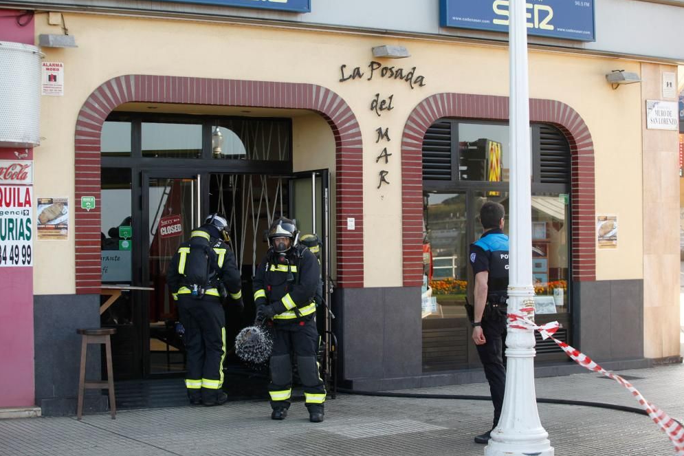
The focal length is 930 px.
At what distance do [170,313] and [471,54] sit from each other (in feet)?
16.4

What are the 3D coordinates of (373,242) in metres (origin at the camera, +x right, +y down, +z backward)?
(0.38, 0.17, -11.05)

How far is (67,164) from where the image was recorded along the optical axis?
948 centimetres

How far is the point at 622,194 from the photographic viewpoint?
505 inches

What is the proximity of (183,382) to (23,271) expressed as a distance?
262 centimetres

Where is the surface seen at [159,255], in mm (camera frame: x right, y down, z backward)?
(-2247, 338, -11398)

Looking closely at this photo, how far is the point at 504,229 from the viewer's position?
13.3 metres

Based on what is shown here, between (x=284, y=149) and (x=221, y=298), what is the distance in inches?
103

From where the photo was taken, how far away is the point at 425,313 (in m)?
11.7

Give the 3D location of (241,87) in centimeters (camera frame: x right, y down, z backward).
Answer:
(-112, -157, -1036)

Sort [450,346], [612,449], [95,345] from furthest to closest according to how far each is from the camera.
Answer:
[450,346] → [95,345] → [612,449]

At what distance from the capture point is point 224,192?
1222 cm

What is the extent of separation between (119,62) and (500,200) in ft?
17.1

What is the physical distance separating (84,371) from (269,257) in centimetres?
213

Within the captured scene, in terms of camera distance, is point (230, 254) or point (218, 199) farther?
point (218, 199)

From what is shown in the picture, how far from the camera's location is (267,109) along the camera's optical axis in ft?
35.9

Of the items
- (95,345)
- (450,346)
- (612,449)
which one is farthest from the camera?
(450,346)

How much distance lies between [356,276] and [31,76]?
4.22 metres

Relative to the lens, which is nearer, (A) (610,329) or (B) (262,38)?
(B) (262,38)

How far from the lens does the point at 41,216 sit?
9.38m

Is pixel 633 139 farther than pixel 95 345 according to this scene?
Yes

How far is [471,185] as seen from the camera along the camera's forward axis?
1191 cm

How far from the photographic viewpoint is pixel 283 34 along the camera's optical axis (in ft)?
34.7
